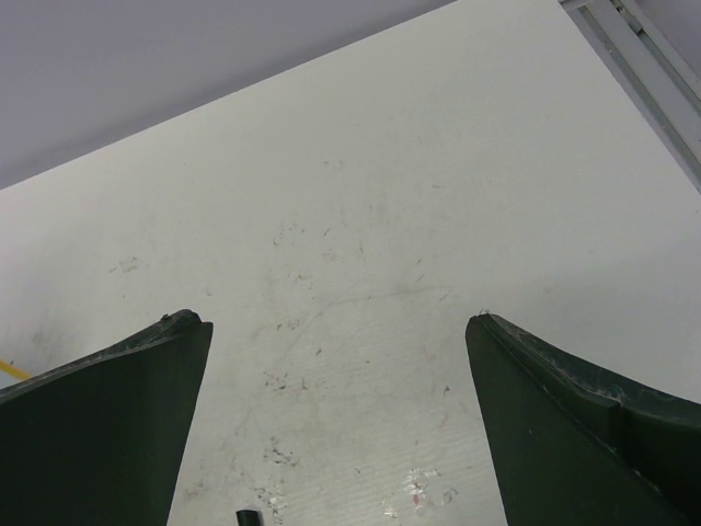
Looking through the camera, the point at (205,380) is about 16.0 in away.
The point at (542,36) is at a depth of 18.8 in.
The depth at the point at (213,273) is 18.2 in.
